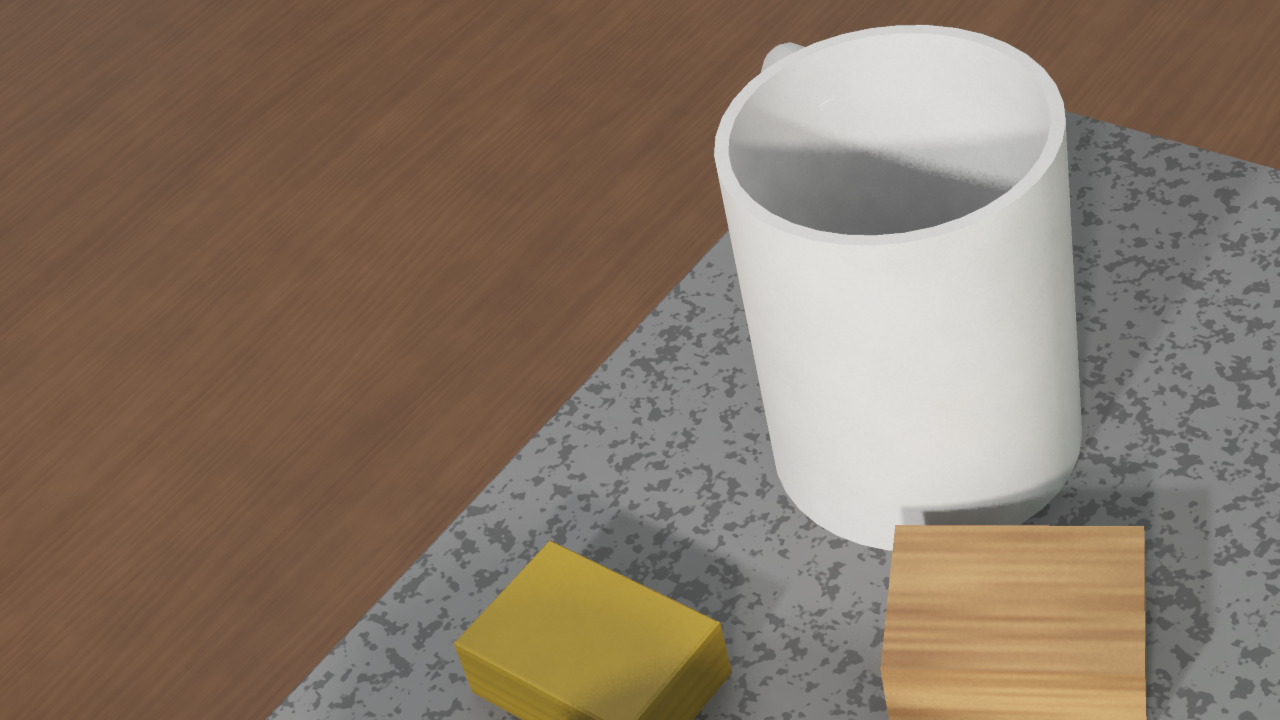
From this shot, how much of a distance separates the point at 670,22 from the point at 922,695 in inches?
66.12

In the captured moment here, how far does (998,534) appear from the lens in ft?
1.485

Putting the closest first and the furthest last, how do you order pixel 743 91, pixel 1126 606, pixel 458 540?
pixel 1126 606, pixel 743 91, pixel 458 540

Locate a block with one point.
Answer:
(1016, 623)

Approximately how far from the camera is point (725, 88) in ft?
6.481

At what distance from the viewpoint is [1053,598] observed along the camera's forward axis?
0.438 meters

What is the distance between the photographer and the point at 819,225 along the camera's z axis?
0.498 metres

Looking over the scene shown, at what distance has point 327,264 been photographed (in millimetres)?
1894

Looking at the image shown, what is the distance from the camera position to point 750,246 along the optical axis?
0.441 m

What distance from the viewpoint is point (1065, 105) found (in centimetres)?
186.8

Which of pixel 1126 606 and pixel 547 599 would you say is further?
pixel 547 599

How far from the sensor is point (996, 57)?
0.458 m

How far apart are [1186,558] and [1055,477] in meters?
0.035

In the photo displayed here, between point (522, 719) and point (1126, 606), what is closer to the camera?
point (1126, 606)

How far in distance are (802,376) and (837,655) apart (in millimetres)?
62

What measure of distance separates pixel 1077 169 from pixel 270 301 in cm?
137.8

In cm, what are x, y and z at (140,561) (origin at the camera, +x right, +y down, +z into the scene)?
(-39.2, 15.8, 166.9)

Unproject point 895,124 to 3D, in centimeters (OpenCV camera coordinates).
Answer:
(5.8, -5.4, 48.4)
